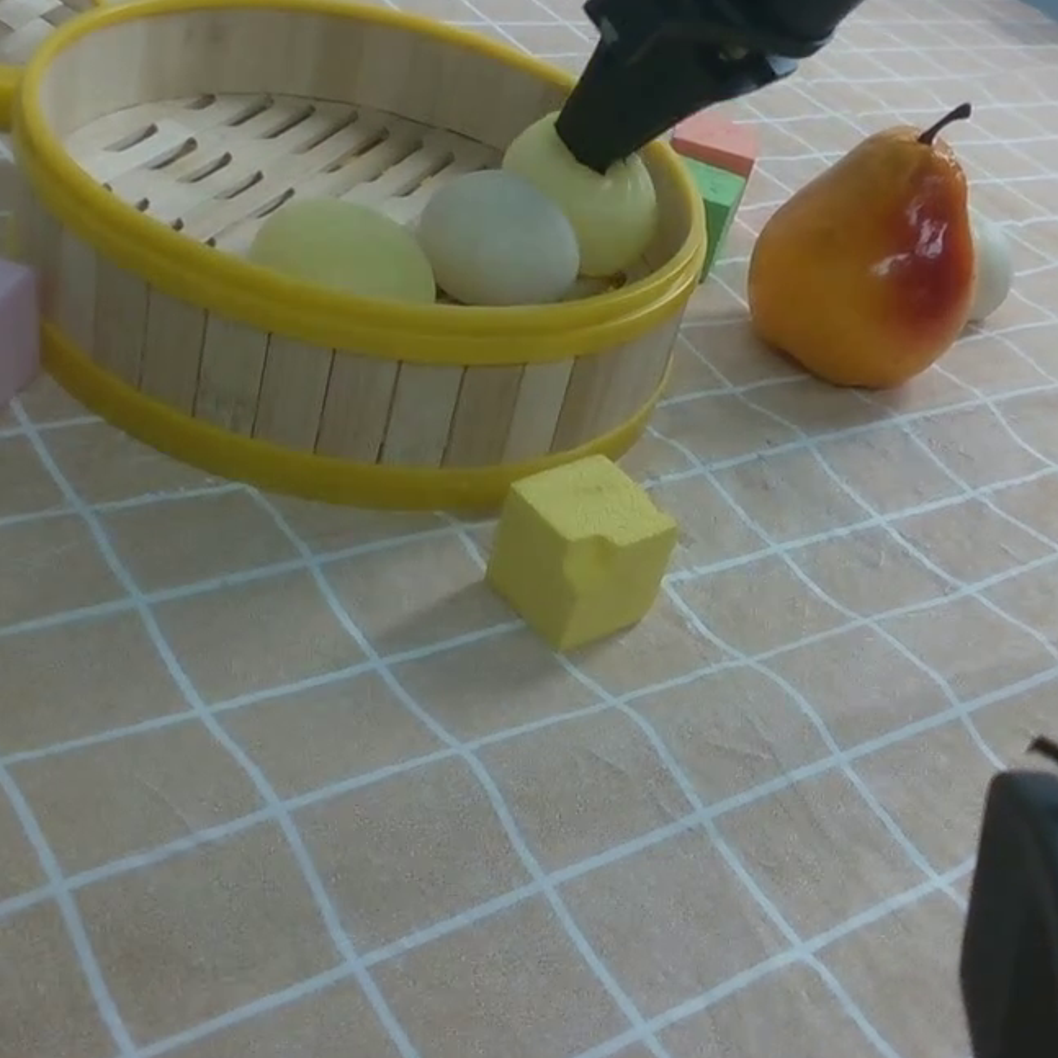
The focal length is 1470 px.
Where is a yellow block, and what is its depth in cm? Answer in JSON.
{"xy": [586, 537], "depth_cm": 38.6}
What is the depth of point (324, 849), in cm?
32.5
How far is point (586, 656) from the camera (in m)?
0.40
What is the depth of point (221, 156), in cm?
52.6
